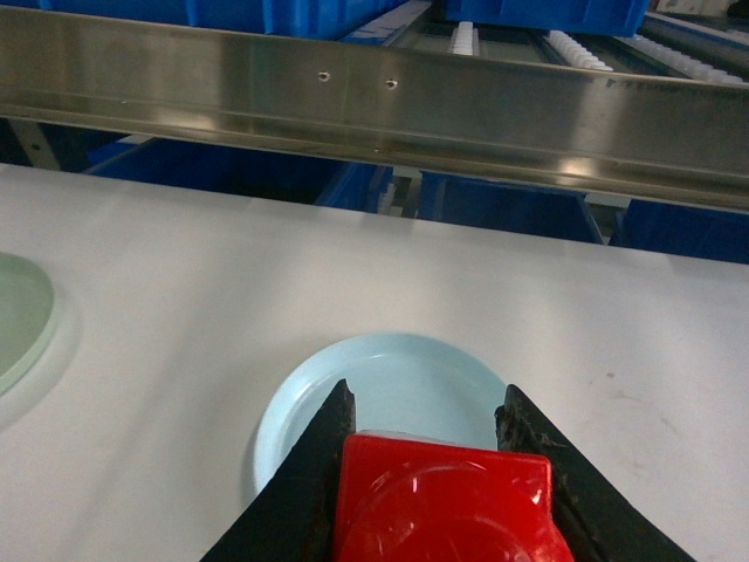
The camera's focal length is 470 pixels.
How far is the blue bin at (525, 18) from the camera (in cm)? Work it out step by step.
Physical size ≈ 32.3 cm
Edge pixels: (448, 18), (643, 18)
Size in the image = 643 - 448 = 195 px
Depth = focal length * physical size / size in the image = 470 * 32.3 / 195 = 77.9 cm
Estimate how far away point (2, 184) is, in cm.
52.0
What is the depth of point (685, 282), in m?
0.461
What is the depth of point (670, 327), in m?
0.417
